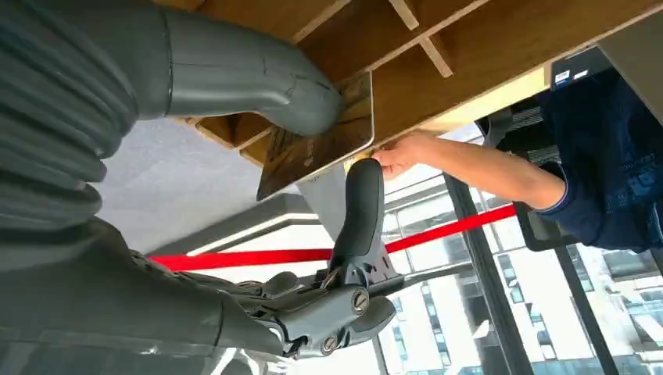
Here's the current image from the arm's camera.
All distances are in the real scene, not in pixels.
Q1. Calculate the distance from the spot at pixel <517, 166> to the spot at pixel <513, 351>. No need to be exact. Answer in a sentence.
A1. They're about 263cm apart.

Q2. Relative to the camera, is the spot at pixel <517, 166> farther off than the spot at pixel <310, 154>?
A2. Yes.

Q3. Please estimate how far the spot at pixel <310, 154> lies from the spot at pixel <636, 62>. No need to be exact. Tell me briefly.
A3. Approximately 22cm.

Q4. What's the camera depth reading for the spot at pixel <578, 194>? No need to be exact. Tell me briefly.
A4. 64cm.

